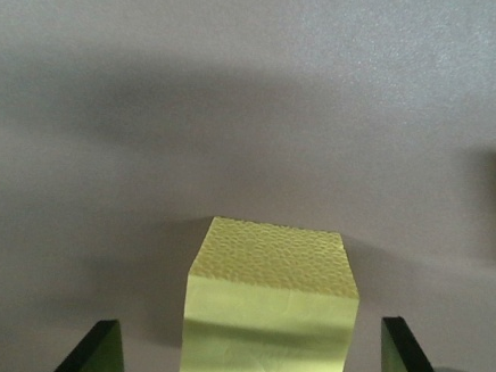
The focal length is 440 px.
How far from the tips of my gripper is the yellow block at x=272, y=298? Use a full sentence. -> The gap from the gripper tips to the yellow block at x=272, y=298 is around 0.020 m.
